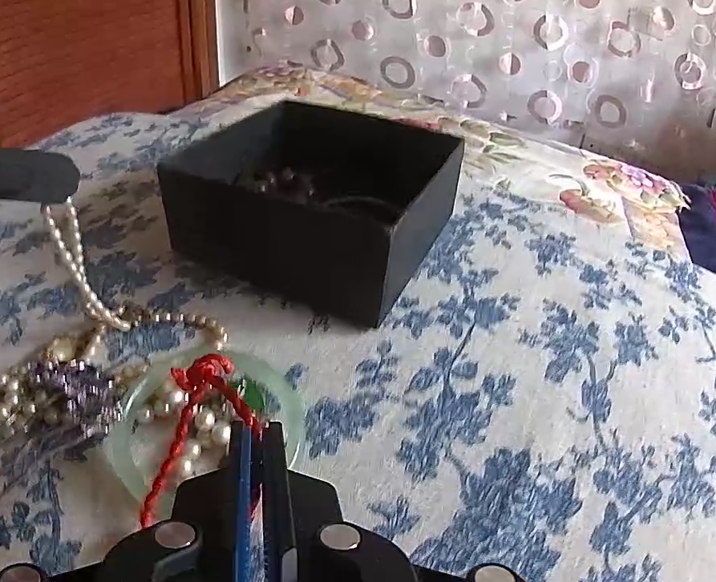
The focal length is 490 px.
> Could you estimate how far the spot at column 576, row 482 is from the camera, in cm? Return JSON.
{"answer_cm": 17.7}
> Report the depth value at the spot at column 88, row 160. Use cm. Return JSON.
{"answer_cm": 36.4}
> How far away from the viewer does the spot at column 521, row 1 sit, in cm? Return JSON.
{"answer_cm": 167.9}
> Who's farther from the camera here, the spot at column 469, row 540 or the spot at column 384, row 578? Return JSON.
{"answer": "spot at column 469, row 540"}
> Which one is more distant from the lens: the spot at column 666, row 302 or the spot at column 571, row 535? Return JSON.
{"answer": "spot at column 666, row 302"}
